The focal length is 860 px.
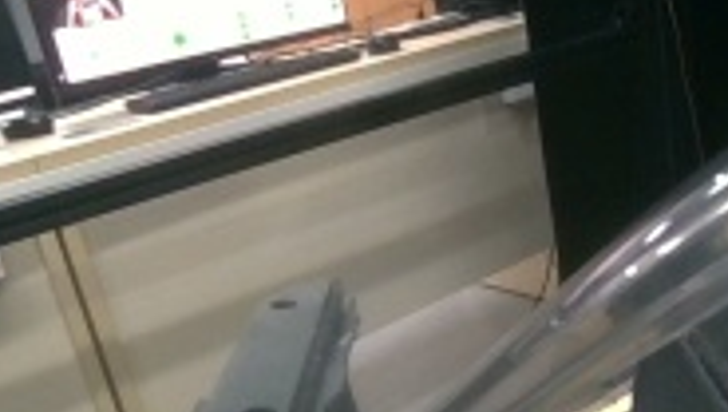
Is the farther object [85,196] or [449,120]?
[449,120]

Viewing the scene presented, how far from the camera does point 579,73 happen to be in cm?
133.4

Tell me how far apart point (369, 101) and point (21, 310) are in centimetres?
59.7

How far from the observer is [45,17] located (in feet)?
5.068

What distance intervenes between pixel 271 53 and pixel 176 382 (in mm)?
688

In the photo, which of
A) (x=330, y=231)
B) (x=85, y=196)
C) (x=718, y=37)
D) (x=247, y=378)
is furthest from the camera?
(x=330, y=231)

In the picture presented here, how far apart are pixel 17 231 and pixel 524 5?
0.765m

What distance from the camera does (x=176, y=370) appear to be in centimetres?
142.3

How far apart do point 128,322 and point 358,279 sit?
0.435 metres

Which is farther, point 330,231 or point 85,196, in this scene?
point 330,231

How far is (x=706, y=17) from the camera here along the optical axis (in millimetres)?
1341

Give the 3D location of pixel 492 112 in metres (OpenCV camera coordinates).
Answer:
(0.256, -0.181, 1.721)

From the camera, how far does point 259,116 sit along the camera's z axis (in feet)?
3.660

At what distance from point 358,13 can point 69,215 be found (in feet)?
3.669

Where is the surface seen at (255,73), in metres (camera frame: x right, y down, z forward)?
(-0.202, -0.244, 1.660)

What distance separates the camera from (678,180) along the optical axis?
1399 millimetres

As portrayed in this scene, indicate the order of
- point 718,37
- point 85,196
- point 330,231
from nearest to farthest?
point 85,196 < point 718,37 < point 330,231

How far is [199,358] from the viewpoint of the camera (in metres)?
1.445

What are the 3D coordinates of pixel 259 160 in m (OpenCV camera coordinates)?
(-0.124, -0.052, 1.048)

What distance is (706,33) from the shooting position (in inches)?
52.97

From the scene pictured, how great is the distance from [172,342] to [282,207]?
0.294 m

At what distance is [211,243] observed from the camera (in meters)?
1.432
